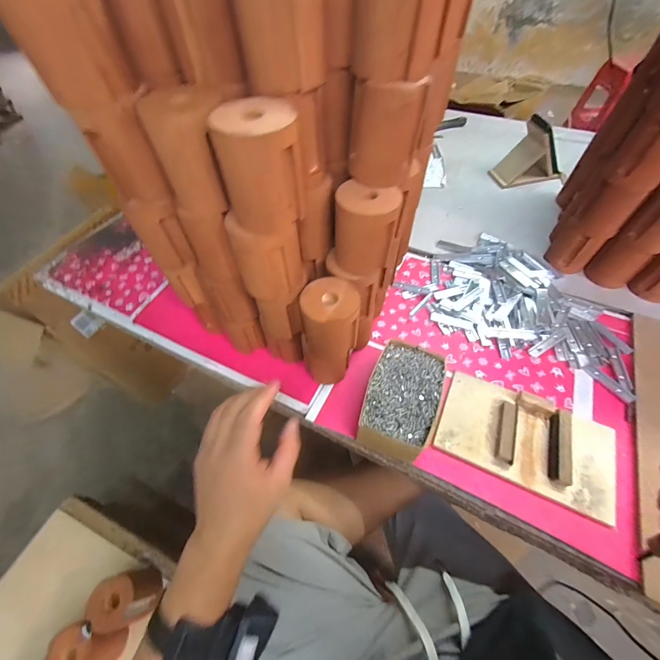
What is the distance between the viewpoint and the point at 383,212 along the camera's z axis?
0.36 metres

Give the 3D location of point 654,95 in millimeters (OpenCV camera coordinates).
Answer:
(464, -335, 443)

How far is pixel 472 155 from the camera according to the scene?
89.9 cm

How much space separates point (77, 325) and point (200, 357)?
1.725 ft

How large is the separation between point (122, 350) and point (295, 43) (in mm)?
1031

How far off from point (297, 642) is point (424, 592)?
0.19 metres

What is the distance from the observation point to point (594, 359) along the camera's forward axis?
55.2cm

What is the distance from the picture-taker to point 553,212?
0.77m

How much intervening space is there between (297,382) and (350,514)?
0.773 ft

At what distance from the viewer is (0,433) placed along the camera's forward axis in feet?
3.74

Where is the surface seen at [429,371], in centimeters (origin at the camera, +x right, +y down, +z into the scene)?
(16.4, 6.7, 50.8)

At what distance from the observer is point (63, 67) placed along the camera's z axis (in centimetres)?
26.7

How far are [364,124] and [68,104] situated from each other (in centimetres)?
28.4

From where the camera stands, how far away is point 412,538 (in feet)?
1.76

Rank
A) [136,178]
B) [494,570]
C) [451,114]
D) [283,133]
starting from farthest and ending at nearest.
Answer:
[451,114], [494,570], [136,178], [283,133]

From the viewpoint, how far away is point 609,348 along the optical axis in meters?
0.56

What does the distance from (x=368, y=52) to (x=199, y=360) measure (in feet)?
1.68

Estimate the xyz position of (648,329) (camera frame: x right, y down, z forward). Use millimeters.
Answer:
(610, 0, 593)

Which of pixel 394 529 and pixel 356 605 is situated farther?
pixel 394 529

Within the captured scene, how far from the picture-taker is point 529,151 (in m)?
0.75

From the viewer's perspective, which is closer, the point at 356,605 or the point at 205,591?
the point at 205,591

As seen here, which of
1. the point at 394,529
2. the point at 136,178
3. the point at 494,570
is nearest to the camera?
the point at 136,178

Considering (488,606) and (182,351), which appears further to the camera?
(182,351)
